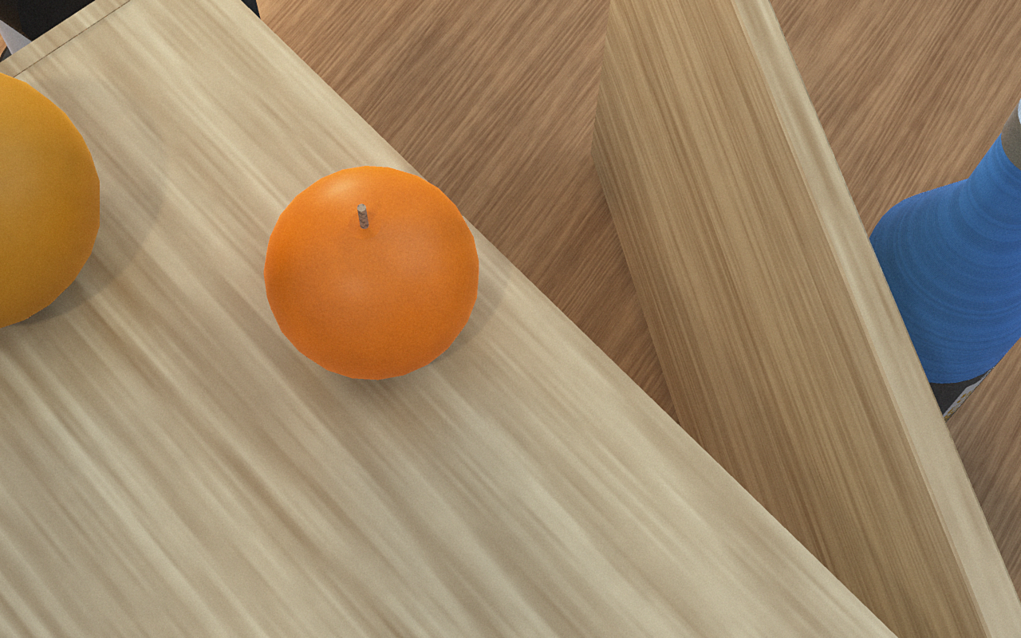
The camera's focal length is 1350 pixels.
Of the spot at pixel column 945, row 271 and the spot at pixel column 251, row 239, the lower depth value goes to the spot at pixel column 251, row 239.
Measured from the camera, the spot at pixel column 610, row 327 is 76 cm away.
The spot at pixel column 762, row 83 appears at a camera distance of 49 cm.
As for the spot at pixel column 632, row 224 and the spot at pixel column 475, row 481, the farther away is the spot at pixel column 632, row 224.
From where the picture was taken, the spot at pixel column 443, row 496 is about 42 cm away.
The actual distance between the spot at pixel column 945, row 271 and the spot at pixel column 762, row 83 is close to 12 cm.
